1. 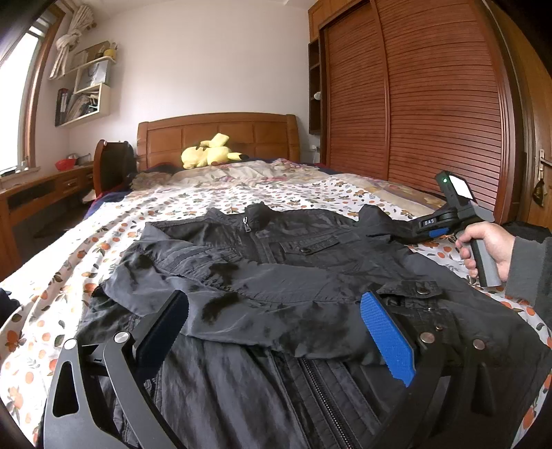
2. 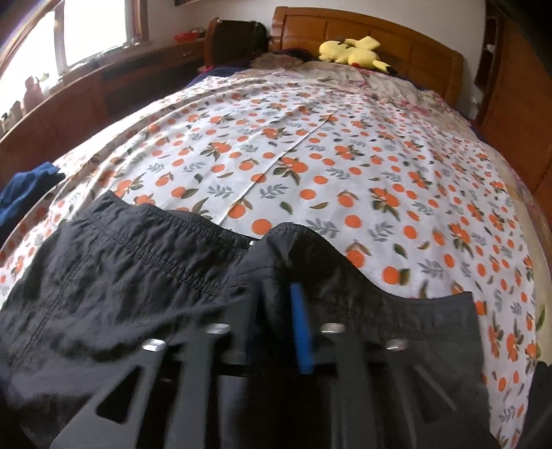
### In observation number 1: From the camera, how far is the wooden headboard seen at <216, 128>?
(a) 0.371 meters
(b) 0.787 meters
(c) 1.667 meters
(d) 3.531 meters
c

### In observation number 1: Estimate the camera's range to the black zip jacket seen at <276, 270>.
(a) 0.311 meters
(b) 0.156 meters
a

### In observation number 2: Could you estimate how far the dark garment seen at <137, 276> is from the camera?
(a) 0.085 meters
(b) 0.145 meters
b

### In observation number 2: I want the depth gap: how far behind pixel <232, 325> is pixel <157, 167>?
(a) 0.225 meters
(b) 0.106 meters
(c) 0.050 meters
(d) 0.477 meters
a

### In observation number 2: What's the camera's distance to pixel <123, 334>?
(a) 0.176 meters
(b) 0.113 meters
b

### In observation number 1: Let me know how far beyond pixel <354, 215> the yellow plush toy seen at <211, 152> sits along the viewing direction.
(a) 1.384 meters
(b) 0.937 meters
b

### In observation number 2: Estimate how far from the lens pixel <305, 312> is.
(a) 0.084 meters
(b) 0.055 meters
a

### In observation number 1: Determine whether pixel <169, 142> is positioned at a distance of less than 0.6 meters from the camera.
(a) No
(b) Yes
a

